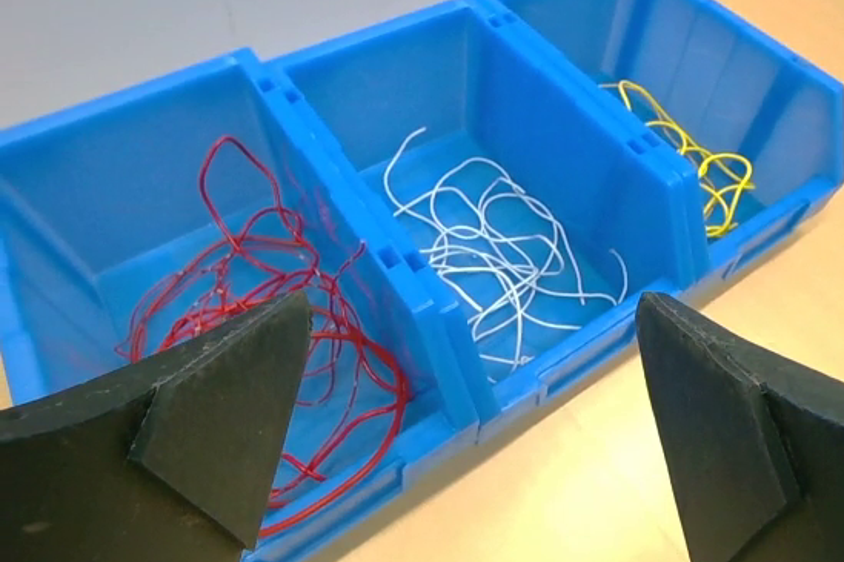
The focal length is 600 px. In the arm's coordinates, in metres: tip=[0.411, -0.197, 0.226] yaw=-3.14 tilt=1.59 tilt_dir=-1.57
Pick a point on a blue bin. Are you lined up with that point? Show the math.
Blue bin: pixel (438, 68)
Where the gripper would land if lowered vertically: (466, 532)
Offset right in the image: about -0.028 m
Offset up in the image: about 0.278 m
Image right, in the arm's axes = (cos(yaw), sin(yaw)) = (cos(-3.14), sin(-3.14)) = (-1.000, -0.002)
Image up, in the arm's axes = (-sin(yaw), cos(yaw)) = (0.002, -1.000)
Move = offset right * image right + offset up * image up = -0.028 * (-1.000, -0.002) + 0.278 * (0.002, -1.000) = (0.029, -0.278) m
New position = tip + move = (0.411, -0.197) + (0.029, -0.278) = (0.440, -0.475) m
Length of the move = sqrt(0.029^2 + (-0.278)^2) = 0.280 m
Lined up (within 0.02 m)? 0.280 >= 0.02, so no
